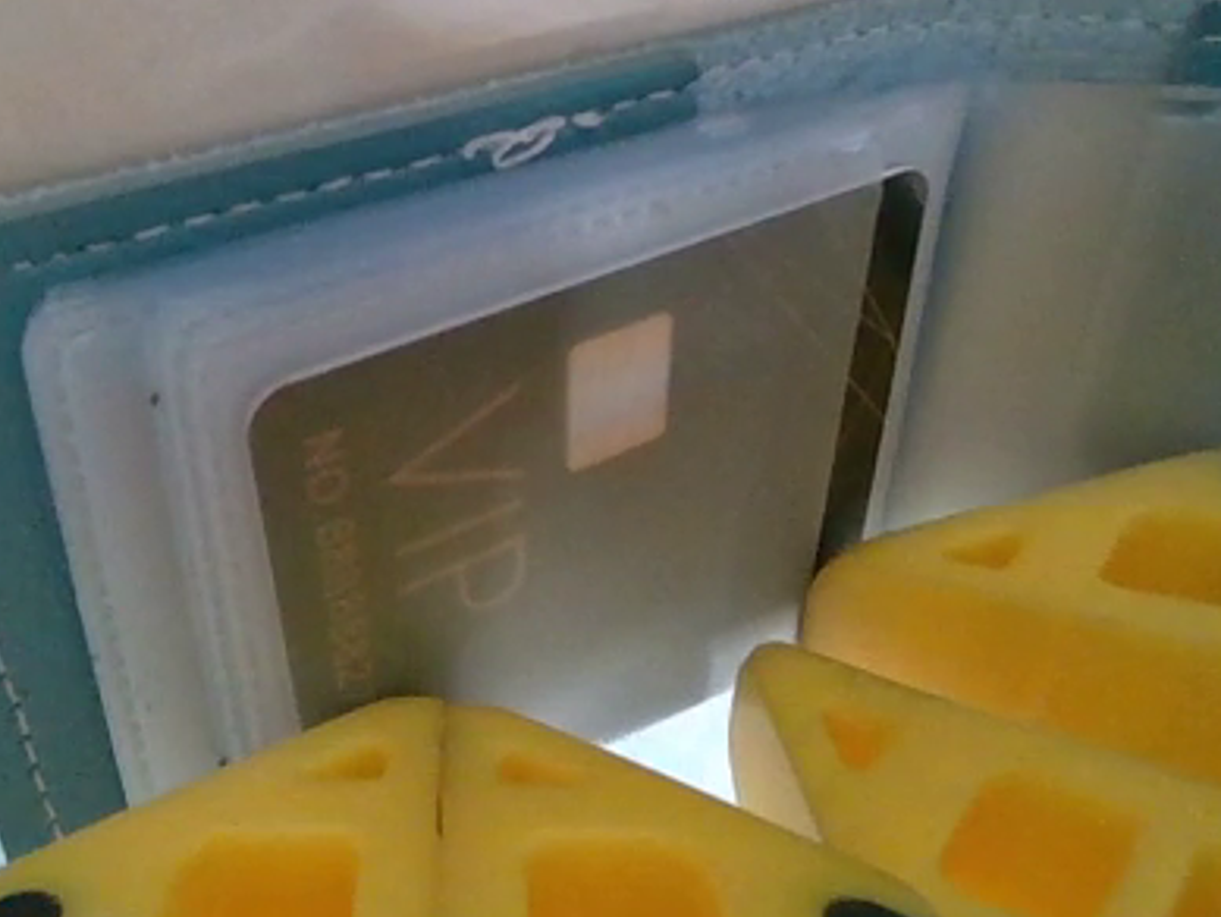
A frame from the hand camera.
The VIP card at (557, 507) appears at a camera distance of 88 mm.
